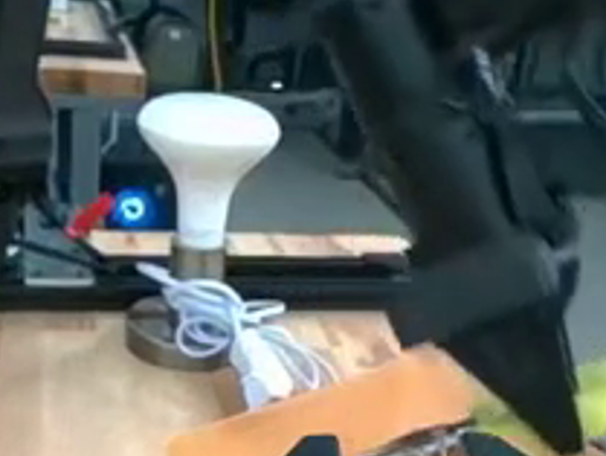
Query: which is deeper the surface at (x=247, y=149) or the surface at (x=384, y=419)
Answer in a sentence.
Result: Between the surface at (x=247, y=149) and the surface at (x=384, y=419), the greater distance from the camera belongs to the surface at (x=247, y=149).
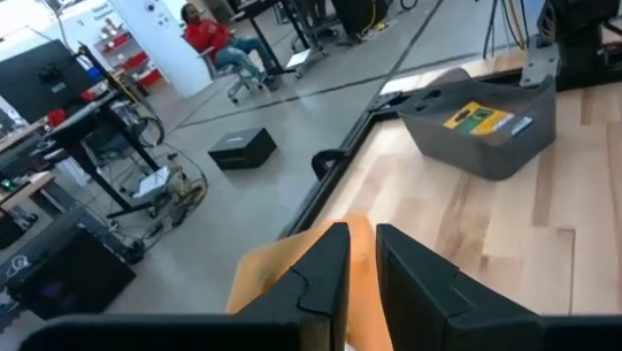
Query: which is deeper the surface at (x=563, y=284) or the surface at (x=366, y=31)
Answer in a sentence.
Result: Between the surface at (x=563, y=284) and the surface at (x=366, y=31), the greater distance from the camera belongs to the surface at (x=366, y=31).
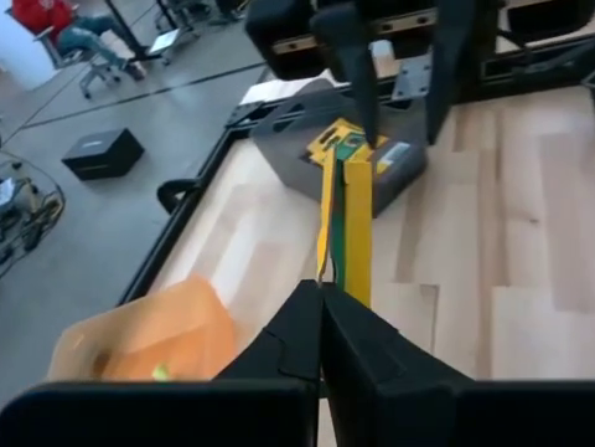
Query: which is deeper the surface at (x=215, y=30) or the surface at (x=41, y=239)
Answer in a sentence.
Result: Between the surface at (x=215, y=30) and the surface at (x=41, y=239), the greater distance from the camera belongs to the surface at (x=215, y=30).
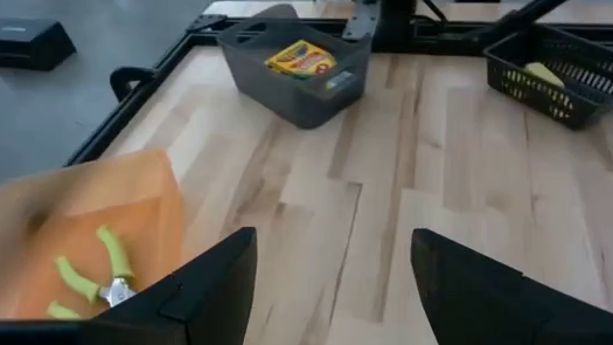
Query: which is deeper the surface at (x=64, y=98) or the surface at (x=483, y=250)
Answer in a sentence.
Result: Between the surface at (x=64, y=98) and the surface at (x=483, y=250), the greater distance from the camera belongs to the surface at (x=64, y=98).
